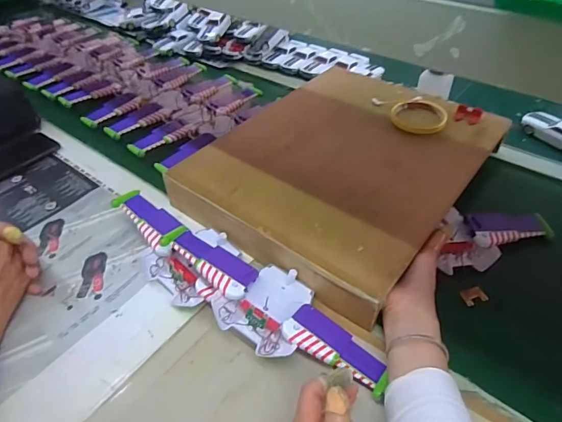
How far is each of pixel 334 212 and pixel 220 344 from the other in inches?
8.27

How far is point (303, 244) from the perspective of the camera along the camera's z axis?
1.556 feet

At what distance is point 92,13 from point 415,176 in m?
1.222

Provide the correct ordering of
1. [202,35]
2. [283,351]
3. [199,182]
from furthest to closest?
1. [202,35]
2. [199,182]
3. [283,351]

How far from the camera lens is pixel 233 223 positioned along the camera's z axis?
51.7cm

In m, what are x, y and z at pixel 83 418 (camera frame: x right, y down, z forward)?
(-0.197, 0.207, 0.398)

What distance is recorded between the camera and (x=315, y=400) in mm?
342

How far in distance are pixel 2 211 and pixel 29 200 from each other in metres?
0.039

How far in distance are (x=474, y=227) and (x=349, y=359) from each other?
10.25 inches

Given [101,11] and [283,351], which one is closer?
[283,351]

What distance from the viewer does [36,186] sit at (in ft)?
2.148

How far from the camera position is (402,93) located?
725 millimetres

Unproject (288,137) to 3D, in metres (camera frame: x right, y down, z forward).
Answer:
(0.012, -0.115, 0.628)

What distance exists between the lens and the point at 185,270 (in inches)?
19.56

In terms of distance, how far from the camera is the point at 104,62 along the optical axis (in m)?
0.951

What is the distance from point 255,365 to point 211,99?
1.873 feet

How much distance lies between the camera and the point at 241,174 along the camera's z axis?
565mm

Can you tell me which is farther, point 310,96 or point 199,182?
point 310,96

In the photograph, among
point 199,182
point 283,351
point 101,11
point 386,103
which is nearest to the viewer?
point 283,351

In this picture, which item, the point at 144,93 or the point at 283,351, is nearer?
the point at 283,351

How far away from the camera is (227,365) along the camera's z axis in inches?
17.16

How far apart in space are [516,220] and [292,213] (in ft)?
1.063

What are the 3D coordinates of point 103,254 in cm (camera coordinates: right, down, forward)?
(-24.4, 6.0, 55.0)
